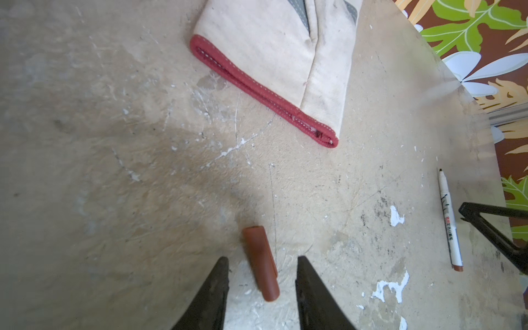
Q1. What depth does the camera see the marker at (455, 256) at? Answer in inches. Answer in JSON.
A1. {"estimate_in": 9.8}

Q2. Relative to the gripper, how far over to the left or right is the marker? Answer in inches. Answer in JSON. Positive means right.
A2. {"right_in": 10.2}

